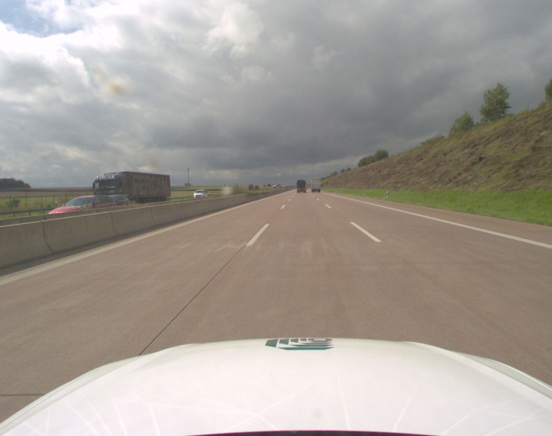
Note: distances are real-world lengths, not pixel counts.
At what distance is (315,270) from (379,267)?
1.23 metres

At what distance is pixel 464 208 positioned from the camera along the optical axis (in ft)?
78.9

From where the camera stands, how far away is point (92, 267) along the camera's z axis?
8209mm

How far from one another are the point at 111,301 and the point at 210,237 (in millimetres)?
6907

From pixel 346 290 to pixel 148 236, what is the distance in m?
9.21

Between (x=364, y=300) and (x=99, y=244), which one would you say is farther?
(x=99, y=244)

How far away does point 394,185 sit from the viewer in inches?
2512

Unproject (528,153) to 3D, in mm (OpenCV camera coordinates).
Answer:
(19938, -4998, 30958)

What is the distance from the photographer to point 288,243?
436 inches

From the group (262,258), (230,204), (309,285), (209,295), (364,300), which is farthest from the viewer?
(230,204)

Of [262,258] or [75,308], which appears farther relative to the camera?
[262,258]

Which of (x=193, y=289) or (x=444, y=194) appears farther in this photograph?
(x=444, y=194)

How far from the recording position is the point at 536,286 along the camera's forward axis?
232 inches

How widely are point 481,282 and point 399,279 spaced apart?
124 centimetres

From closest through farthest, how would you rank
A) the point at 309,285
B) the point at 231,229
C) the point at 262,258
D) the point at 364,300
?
1. the point at 364,300
2. the point at 309,285
3. the point at 262,258
4. the point at 231,229

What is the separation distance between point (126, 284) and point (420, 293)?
4.57 m

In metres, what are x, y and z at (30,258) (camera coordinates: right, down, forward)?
(-5.36, 0.84, 9.29)

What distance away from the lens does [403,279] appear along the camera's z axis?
657 centimetres

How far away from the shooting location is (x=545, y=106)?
41476mm

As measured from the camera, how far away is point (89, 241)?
11.7m

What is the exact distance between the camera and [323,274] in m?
7.10

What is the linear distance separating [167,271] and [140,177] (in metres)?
40.8

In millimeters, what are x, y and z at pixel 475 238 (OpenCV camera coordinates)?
(5632, 546, 11292)
